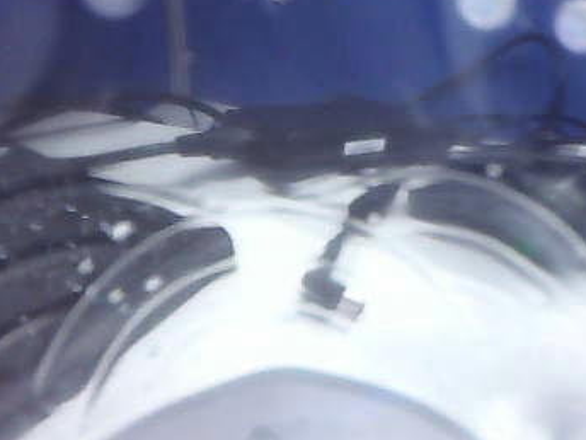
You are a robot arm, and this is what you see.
the spot at (298, 147) z-depth: 42.6 cm
the spot at (251, 290) distance to camera: 30.9 cm
distance from camera to the spot at (79, 277): 29.3 cm
the spot at (355, 147) distance from lens: 42.9 cm
est. distance the spot at (298, 147) to the spot at (355, 147): 3.1 cm
camera range to the spot at (373, 333): 28.4 cm
